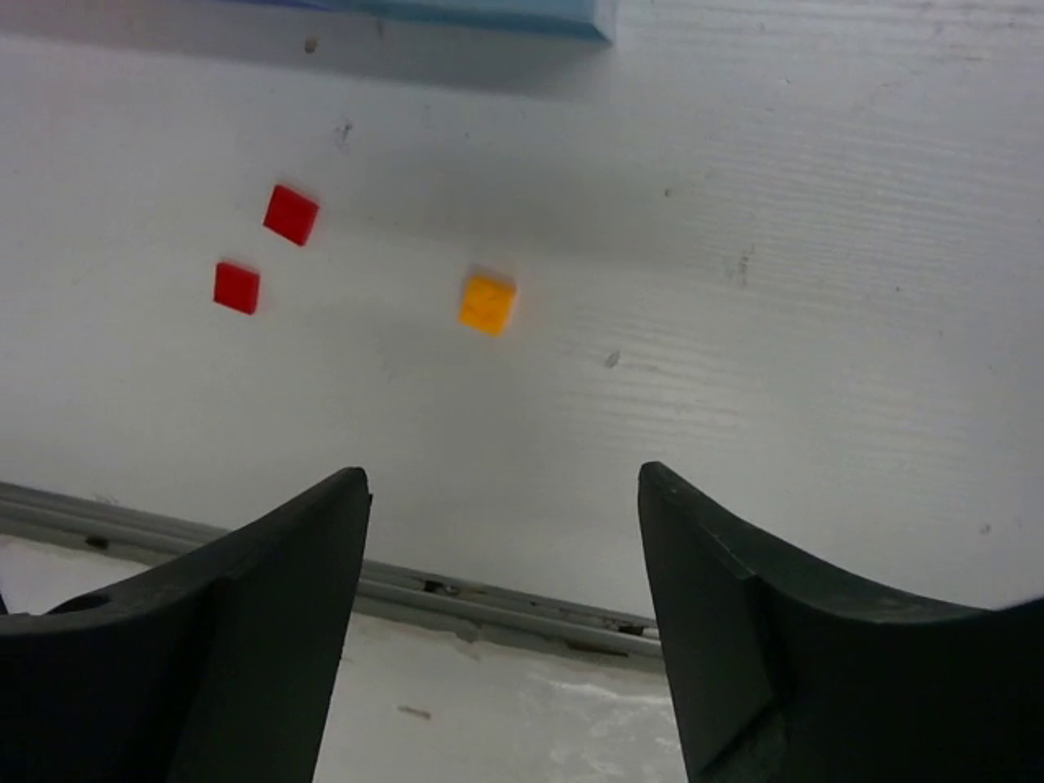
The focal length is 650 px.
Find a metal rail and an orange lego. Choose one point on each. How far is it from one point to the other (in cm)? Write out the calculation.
Metal rail: pixel (490, 594), depth ≈ 29.0 cm
Orange lego: pixel (486, 302), depth ≈ 22.8 cm
Gap in the image plane ≈ 12.2 cm
Depth gap = 29.0 - 22.8 = 6.2 cm
Straight-line distance = √(gap in the image plane² + depth gap²) = √(12.2² + 6.2²) = 13.7 cm
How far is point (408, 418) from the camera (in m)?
0.257
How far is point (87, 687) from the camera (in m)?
0.055
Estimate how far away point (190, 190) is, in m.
0.233
